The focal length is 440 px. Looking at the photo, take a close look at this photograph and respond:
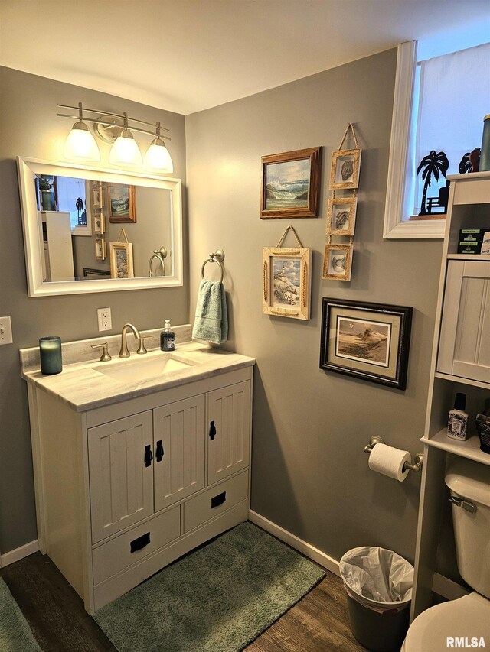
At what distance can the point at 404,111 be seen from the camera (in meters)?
1.67

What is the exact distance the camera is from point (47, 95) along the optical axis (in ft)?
6.58

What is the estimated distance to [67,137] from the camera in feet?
6.75

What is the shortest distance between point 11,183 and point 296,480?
1981 mm

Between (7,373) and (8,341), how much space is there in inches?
6.1

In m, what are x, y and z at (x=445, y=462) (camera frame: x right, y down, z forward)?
(0.79, 0.54, 1.73)

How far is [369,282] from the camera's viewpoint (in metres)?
1.86

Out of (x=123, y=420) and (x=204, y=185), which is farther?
(x=204, y=185)

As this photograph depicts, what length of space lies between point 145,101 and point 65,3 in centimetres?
94

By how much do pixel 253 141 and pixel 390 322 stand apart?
1162 millimetres

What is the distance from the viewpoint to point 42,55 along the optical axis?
177 cm

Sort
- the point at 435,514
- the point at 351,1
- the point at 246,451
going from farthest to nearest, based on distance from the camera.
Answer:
the point at 246,451
the point at 435,514
the point at 351,1

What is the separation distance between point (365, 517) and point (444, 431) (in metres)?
0.66

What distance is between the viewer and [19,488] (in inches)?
84.0

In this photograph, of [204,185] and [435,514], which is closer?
[435,514]

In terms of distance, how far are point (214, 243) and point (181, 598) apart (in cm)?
179

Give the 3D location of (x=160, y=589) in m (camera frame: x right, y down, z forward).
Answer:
(-0.39, 1.22, 2.00)

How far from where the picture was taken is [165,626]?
181cm

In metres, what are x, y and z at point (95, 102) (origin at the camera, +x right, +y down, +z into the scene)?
(-0.74, -1.11, 2.16)

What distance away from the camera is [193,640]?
175 centimetres

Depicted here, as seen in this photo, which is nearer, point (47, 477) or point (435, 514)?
point (435, 514)

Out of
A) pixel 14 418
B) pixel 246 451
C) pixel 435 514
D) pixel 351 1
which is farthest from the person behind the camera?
pixel 246 451

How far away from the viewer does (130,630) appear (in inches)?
70.4
